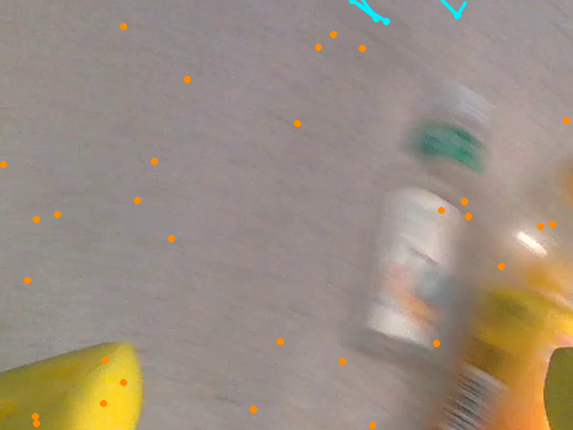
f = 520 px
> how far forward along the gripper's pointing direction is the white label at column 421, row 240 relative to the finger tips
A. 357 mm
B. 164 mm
B. 164 mm
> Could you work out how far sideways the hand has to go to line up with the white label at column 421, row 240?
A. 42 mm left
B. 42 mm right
B. 42 mm right
